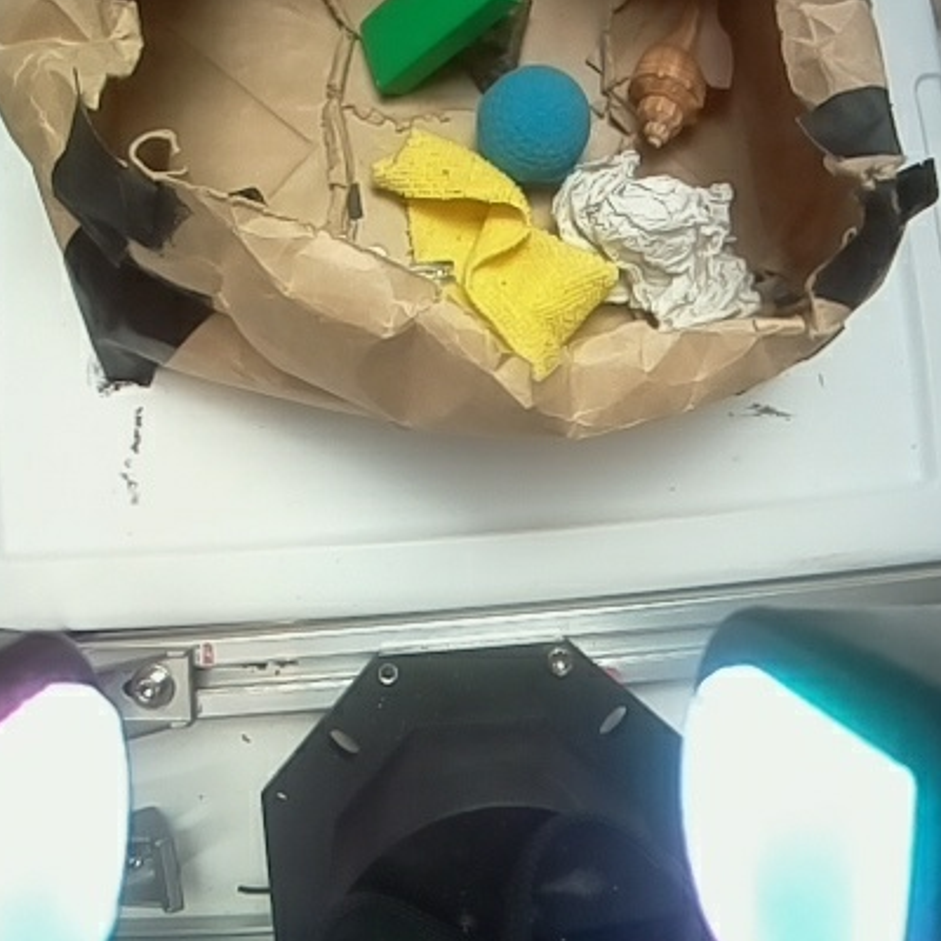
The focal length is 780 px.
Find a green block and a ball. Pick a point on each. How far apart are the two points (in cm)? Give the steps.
Green block: at (443, 5), depth ≈ 27.3 cm
Ball: at (535, 121), depth ≈ 27.0 cm
Difference in the image plane ≈ 5.3 cm
Depth difference = 27.3 - 27.0 = 0.3 cm
Total distance = sqrt(difference in the image plane^2 + depth difference^2) = sqrt(5.3^2 + 0.3^2) = 5.3 cm
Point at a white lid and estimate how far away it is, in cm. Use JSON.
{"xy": [443, 466], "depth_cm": 28.6}
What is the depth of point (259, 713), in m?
0.280
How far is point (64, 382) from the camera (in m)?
0.293
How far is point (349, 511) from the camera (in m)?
0.286
